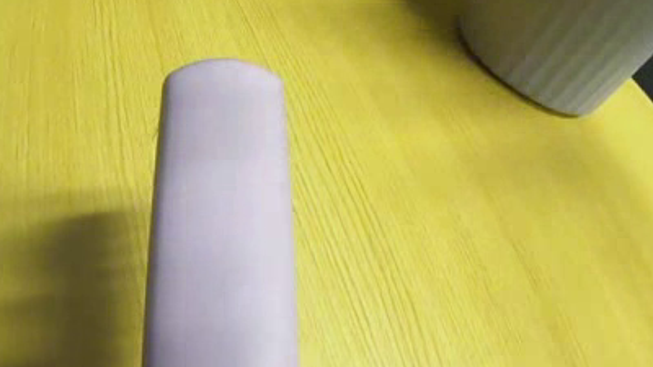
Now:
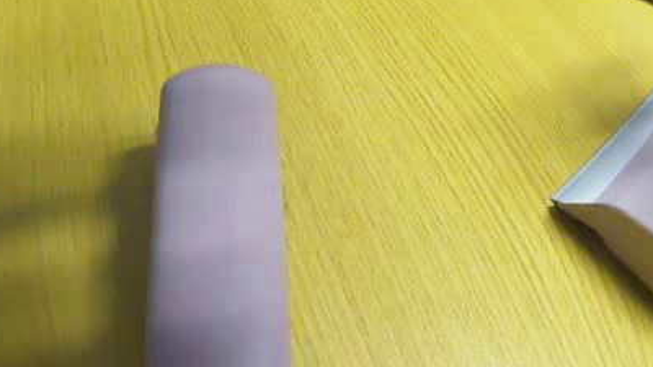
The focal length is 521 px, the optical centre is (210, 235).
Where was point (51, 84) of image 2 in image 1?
[31, 129]
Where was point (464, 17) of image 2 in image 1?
[356, 107]
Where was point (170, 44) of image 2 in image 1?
[124, 110]
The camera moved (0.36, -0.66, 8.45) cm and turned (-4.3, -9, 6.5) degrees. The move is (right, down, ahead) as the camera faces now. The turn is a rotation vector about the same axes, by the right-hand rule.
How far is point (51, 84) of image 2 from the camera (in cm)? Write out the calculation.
Match in image 1: (31, 129)
Lens distortion: too large to triangulate
Estimated depth ≈ 23.0 cm
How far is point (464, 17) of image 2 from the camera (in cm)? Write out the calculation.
Match in image 1: (356, 107)
Lens distortion: too large to triangulate
Estimated depth ≈ 24.5 cm
